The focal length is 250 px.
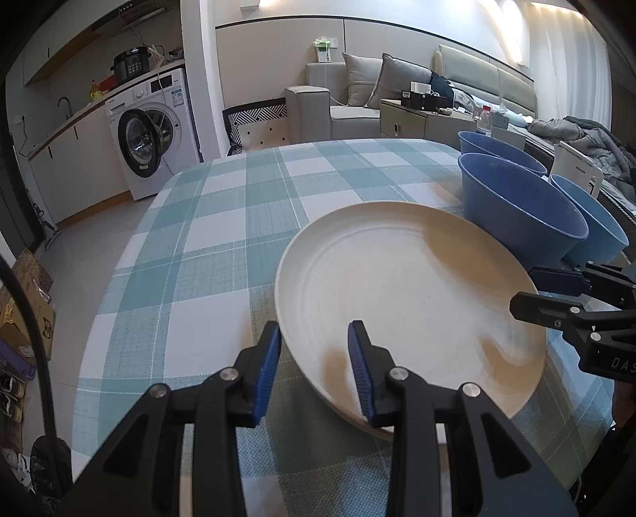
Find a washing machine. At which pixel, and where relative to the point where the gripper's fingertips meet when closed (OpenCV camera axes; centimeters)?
[151,128], offset (-90.8, -78.5, 83.2)

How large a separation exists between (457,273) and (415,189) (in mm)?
191

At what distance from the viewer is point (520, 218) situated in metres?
0.137

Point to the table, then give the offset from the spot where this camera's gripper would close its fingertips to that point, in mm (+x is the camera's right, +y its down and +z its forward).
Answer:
[223, 247], offset (-100, -52, 120)

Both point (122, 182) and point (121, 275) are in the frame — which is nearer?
point (121, 275)

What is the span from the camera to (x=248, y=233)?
10.51 inches

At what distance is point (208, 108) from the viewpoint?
1.211m

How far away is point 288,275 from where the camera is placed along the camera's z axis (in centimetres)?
16.3

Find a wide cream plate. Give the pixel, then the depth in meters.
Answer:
(410, 286), 0.181 meters

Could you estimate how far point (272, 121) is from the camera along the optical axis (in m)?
1.807

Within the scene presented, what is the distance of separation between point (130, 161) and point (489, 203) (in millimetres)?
1826

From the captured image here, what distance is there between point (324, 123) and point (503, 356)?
141.2 centimetres

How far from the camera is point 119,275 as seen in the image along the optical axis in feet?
0.738

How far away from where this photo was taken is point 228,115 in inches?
65.52

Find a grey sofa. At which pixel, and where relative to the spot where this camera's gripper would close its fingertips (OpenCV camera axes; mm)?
(308,116), offset (-43, -859, 1054)

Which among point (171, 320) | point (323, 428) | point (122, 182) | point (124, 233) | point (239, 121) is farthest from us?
point (239, 121)

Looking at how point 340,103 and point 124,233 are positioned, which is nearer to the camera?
point 124,233

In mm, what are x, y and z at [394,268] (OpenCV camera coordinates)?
(64, 4, 192)

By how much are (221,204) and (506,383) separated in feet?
1.226

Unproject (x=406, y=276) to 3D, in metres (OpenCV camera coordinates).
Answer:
(0.072, 0.011, 0.186)

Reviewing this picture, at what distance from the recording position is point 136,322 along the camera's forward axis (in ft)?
0.588
